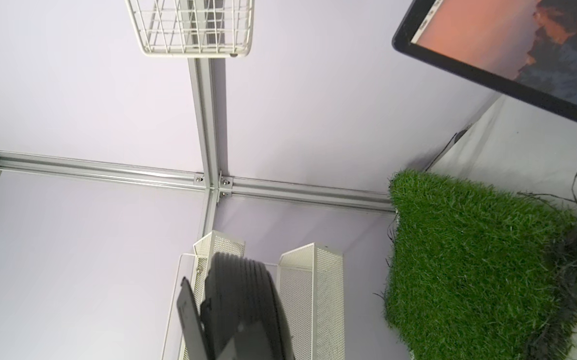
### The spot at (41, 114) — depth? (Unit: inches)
I'd say 22.2 in.

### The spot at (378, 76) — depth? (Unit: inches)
I'd say 20.2 in.

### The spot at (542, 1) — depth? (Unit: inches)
I'd say 9.3 in.

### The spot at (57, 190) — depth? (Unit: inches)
I'd say 26.9 in.

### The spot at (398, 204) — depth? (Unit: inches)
I'd say 24.8 in.

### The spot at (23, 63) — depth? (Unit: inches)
I'd say 18.3 in.

